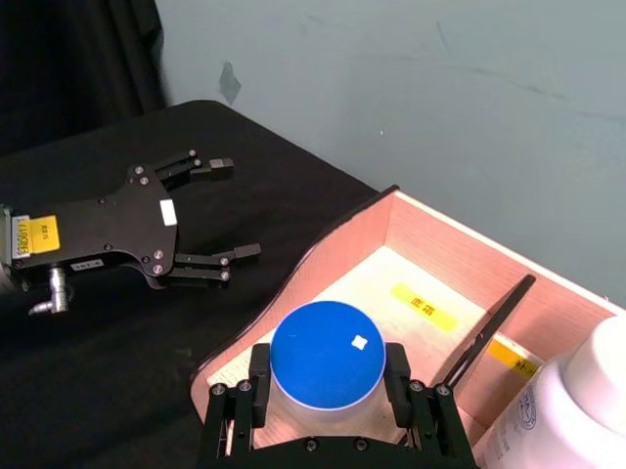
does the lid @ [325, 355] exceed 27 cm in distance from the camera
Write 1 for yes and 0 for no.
0

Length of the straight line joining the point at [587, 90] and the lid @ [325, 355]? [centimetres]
About 30.9 cm apart.

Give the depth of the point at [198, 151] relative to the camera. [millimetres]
It's about 600 mm away.

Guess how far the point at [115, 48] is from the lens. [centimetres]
Close to 74.4 cm.

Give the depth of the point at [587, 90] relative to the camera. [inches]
Roughly 12.0 in.

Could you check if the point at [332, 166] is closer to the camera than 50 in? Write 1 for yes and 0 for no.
1

